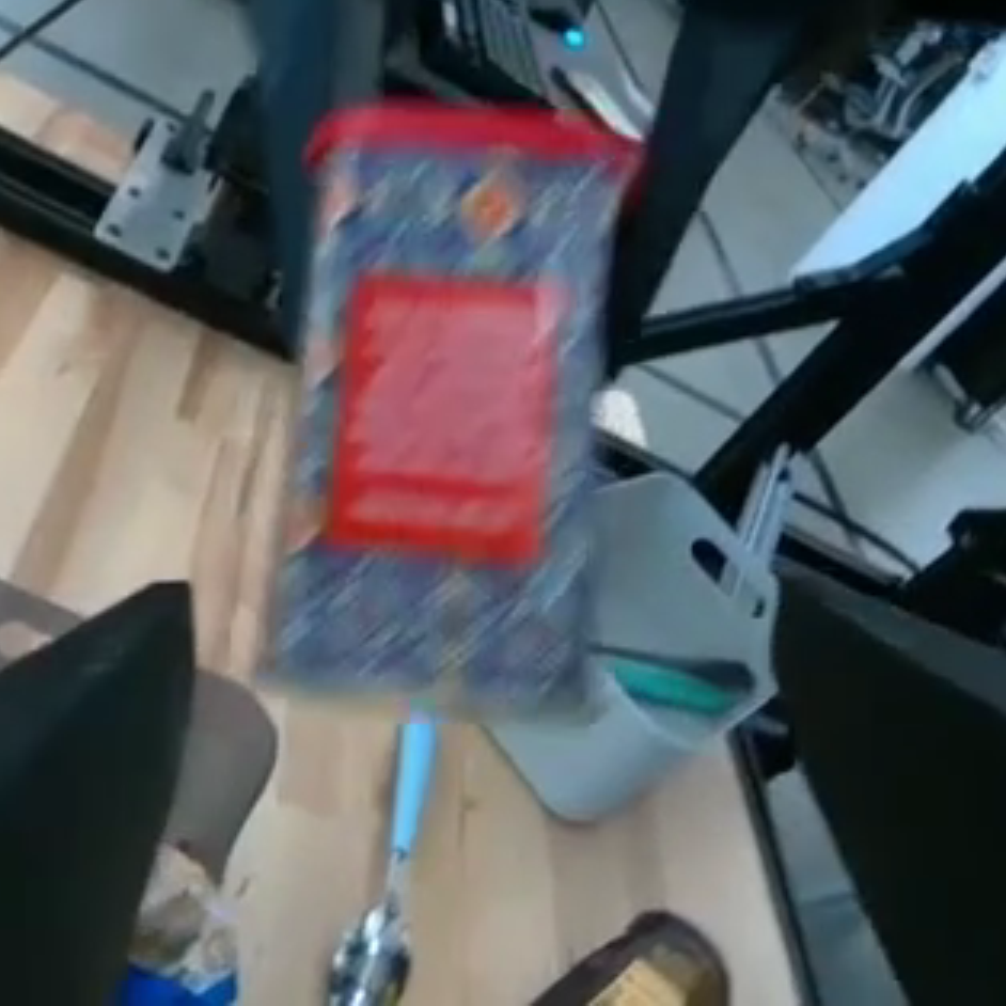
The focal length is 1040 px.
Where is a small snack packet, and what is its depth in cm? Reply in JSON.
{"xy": [453, 354], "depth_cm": 13.7}
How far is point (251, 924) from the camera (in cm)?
37.7
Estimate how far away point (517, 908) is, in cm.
44.2
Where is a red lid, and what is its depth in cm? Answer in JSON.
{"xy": [389, 123], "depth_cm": 14.1}
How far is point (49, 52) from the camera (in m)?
2.719
